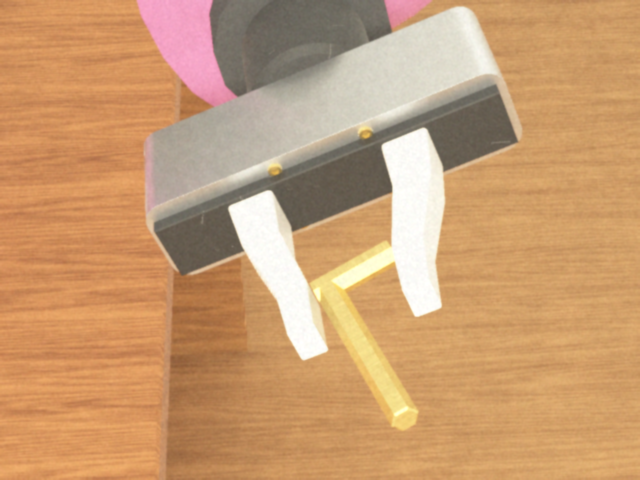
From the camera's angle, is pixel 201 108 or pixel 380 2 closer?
pixel 380 2

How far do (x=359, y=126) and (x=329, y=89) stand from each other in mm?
29

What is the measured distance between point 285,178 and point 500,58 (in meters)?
1.595

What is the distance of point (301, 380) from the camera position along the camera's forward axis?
1586 mm

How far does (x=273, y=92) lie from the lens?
0.498m

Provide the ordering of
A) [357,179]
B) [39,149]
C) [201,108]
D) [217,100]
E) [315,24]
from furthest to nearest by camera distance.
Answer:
[201,108] > [39,149] > [217,100] > [315,24] > [357,179]

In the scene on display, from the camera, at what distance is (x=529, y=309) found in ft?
5.444

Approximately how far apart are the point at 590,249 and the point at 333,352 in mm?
370

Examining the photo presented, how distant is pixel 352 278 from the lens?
0.428 meters

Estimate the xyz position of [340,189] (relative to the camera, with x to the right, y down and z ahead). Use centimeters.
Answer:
(0.7, -1.8, 47.0)

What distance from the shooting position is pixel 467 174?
1835 millimetres

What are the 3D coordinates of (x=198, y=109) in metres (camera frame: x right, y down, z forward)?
(-0.122, -0.131, 1.354)

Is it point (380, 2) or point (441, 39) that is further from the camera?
point (380, 2)

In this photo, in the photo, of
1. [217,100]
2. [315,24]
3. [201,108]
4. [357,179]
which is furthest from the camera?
[201,108]

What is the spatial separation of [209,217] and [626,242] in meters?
1.339

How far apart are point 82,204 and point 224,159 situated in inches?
12.26

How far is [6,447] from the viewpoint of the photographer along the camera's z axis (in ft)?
2.139

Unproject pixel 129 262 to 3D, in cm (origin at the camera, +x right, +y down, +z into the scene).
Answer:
(-10.4, 1.2, 73.8)

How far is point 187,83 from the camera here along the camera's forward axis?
0.617 metres

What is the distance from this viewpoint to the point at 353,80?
48.3 cm

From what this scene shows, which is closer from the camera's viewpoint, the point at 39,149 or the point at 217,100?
the point at 217,100

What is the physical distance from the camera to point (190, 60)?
1.981 ft
